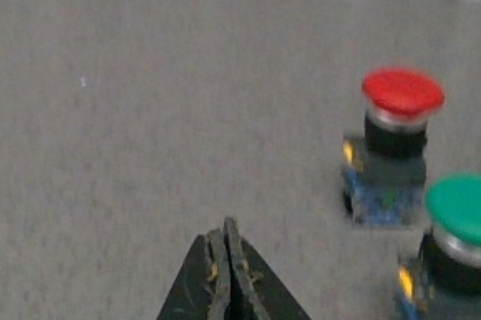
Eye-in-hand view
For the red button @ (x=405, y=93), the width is 4 cm.
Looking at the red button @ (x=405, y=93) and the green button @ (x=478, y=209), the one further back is the red button.
